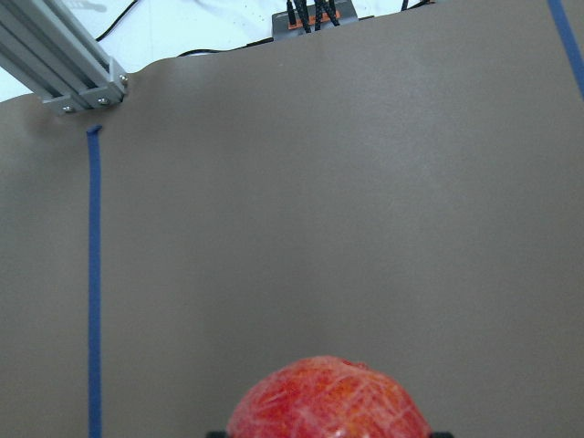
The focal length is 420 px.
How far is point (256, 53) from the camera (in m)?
0.378
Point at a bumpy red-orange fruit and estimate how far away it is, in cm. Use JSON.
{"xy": [323, 396], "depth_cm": 12.7}
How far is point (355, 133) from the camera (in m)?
0.341
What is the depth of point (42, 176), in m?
0.376
